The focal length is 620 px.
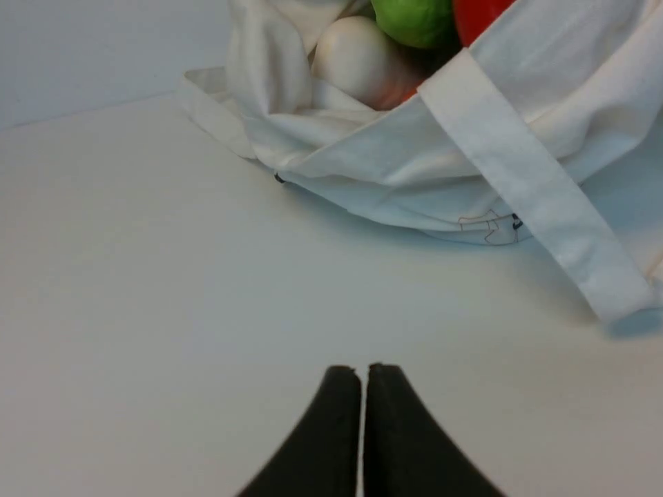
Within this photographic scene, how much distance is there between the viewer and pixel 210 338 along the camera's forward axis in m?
0.32

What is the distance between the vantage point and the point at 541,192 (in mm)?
248

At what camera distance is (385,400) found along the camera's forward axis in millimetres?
99

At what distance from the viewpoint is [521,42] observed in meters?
0.25

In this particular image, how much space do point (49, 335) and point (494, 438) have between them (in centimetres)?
23.8

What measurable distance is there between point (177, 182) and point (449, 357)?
9.61 inches

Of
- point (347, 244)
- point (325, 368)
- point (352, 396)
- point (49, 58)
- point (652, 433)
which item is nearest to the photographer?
point (352, 396)

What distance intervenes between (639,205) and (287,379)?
0.713 feet

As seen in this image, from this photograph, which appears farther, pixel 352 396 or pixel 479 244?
pixel 479 244

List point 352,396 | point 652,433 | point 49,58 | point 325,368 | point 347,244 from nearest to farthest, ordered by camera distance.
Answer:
point 352,396, point 652,433, point 325,368, point 347,244, point 49,58

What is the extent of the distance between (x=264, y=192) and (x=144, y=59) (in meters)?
0.21

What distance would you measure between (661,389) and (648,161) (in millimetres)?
170

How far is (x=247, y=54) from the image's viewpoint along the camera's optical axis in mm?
303

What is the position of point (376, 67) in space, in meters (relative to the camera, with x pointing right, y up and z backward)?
(0.025, 0.100, -0.346)

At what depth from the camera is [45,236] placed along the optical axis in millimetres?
414

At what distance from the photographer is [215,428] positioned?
10.96 inches

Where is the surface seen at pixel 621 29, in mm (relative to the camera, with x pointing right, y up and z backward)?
(118, 89, -252)

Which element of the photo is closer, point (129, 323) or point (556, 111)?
point (556, 111)

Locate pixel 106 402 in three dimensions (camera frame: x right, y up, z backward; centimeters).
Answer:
(-10.7, -7.3, -30.0)

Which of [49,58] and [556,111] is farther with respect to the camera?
[49,58]

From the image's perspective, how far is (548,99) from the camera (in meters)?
0.26

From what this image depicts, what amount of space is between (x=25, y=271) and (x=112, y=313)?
81 mm

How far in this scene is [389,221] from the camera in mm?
331
